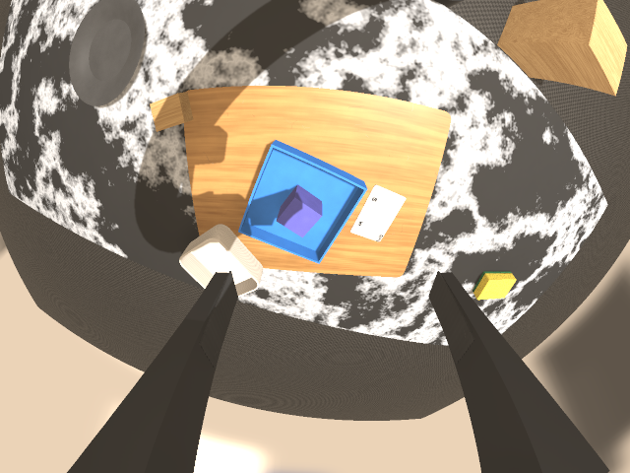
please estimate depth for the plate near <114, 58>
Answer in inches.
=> approx. 8.2 inches
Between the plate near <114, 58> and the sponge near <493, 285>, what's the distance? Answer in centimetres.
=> approx. 78.7 centimetres
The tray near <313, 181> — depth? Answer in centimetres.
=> approx. 33.0 centimetres
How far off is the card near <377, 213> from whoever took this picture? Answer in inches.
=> approx. 14.1 inches
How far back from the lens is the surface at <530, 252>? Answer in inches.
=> approx. 15.7 inches
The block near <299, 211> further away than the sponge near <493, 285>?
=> no
